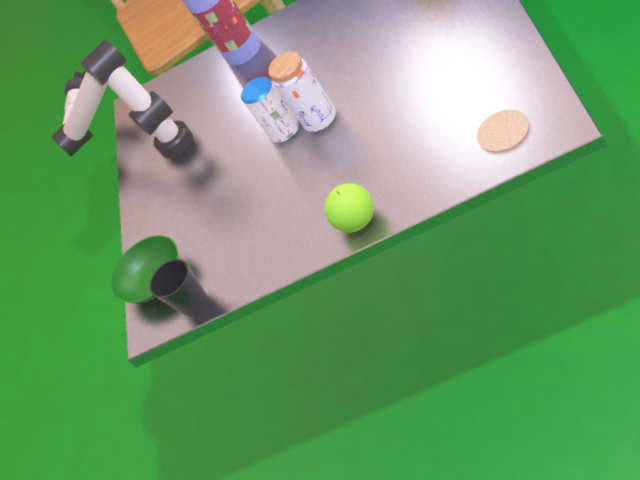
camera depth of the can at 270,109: 1.74 metres
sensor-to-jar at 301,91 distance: 1.70 metres
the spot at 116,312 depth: 2.78 metres
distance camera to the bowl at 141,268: 1.77 metres
